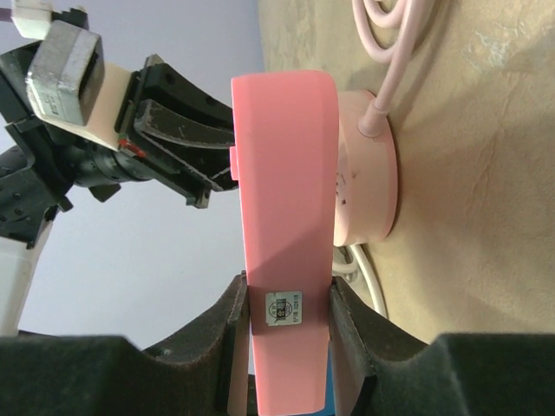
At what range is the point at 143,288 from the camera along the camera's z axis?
772 mm

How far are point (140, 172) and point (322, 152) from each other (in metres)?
0.228

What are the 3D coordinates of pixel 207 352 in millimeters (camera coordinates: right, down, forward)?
(-12, 25, 66)

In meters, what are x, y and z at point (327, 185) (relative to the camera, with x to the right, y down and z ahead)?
(0.015, -0.007, 0.109)

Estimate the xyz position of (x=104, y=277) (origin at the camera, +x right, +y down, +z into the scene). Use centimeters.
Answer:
(-34.1, 13.8, 75.8)

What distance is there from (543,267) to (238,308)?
9.6cm

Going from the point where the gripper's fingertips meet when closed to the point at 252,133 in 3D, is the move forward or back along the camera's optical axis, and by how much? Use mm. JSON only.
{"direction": "back", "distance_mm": 45}

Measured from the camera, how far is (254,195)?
110mm

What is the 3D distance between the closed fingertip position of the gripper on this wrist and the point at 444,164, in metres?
0.084

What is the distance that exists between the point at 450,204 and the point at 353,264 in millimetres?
123

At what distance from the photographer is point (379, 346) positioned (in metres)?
0.072

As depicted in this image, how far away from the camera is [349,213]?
21.3 cm

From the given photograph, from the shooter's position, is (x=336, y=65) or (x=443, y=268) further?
(x=336, y=65)

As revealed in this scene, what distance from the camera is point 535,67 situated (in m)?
0.108

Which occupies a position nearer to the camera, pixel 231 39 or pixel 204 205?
pixel 204 205

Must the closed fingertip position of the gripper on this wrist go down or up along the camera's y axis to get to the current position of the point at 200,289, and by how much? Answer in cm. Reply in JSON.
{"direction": "down", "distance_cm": 14.0}

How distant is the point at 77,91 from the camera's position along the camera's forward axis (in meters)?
0.203

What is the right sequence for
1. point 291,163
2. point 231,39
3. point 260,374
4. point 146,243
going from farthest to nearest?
point 146,243 > point 231,39 > point 260,374 > point 291,163

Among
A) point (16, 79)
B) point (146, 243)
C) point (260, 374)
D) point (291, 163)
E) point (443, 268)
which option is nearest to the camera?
point (291, 163)

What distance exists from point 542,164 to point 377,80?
12.7 cm

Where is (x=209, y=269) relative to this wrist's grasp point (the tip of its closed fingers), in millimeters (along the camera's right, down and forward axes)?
(-145, 99, 634)

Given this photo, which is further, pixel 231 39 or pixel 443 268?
pixel 231 39

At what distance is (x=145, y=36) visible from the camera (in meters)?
0.691

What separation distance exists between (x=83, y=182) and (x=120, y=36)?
46.6cm

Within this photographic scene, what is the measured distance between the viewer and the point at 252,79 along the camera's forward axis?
0.103 meters

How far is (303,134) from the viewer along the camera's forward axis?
103 mm

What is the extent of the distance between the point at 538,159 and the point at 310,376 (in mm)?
111
